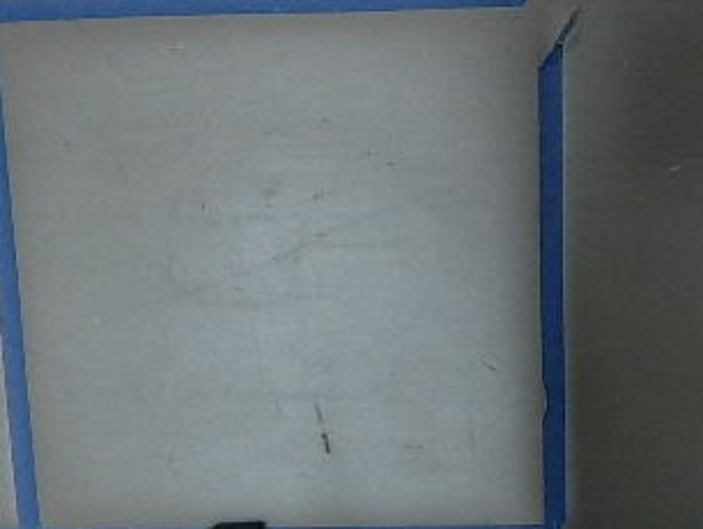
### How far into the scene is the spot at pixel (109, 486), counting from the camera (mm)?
518 mm

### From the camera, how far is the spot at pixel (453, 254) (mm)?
467 mm

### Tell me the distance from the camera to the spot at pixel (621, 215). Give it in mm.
451 mm

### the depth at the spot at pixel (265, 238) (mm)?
479 mm

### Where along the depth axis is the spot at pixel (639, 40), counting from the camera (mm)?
434 mm

